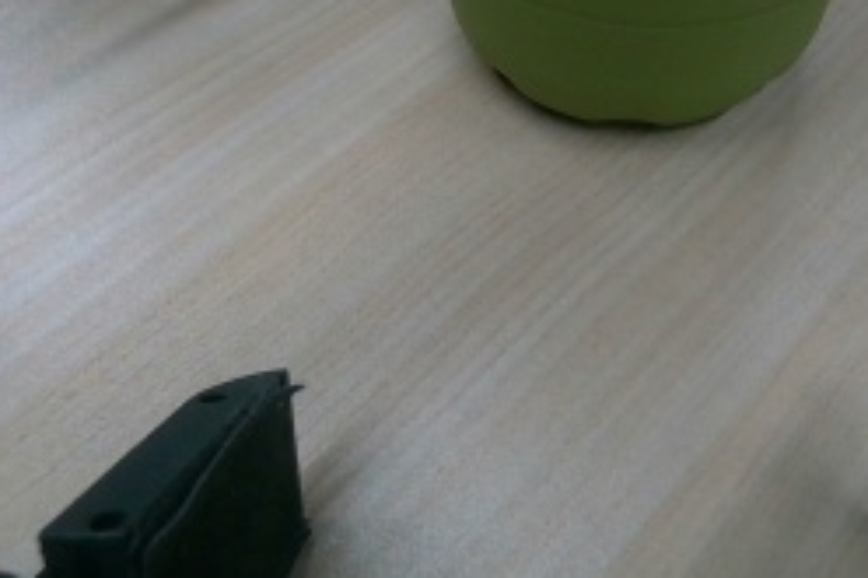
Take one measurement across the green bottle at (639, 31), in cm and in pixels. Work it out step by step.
True size ≈ 6.1 cm
Edges: (463, 31), (813, 31)
Size in the image = 813 - 463 = 350 px
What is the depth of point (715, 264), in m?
0.126
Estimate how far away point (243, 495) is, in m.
0.075
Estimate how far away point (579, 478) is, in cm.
10.8
